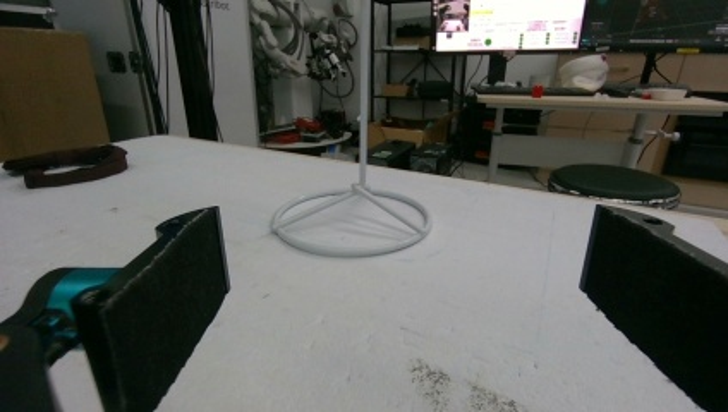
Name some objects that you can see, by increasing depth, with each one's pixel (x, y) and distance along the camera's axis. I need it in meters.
- white desk: [490, 304], 0.217 m
- white wire stand: [416, 222], 0.325 m
- dark brown strap: [102, 162], 0.451 m
- black round stool: [620, 184], 0.999 m
- white helmet: [584, 72], 1.529 m
- computer monitor: [464, 26], 1.609 m
- cardboard box: [50, 100], 1.662 m
- white desk: [531, 151], 1.770 m
- cardboard box: [414, 131], 2.651 m
- cardboard box: [421, 42], 3.136 m
- cardboard box: [388, 90], 3.321 m

